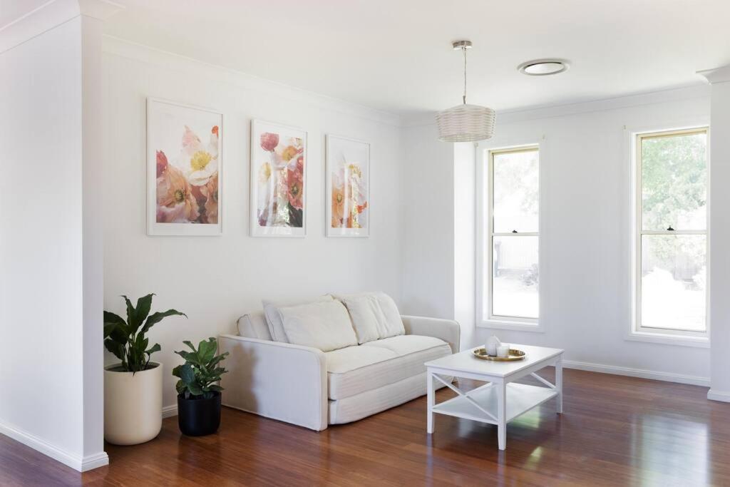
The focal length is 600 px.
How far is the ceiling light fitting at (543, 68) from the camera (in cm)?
450.0
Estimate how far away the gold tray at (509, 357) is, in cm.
413.3
